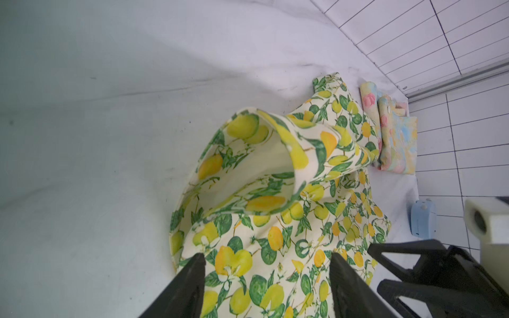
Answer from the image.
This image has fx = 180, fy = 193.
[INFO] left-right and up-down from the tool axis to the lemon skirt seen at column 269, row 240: right: 8 millimetres, down: 79 millimetres
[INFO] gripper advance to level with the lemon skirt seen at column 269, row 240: 81 millimetres
